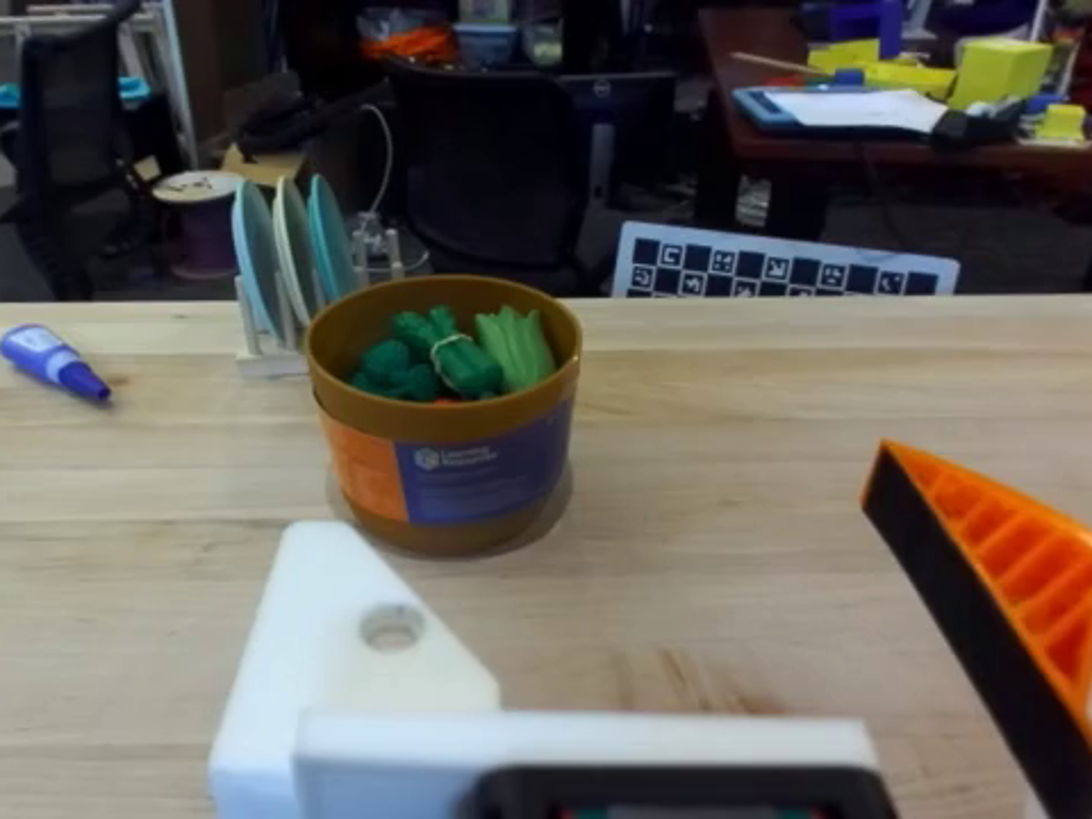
The distance between the lens and the bucket at (449, 467) is 0.383 m.
The bucket at (449, 467) is approximately 0.120 m in width.
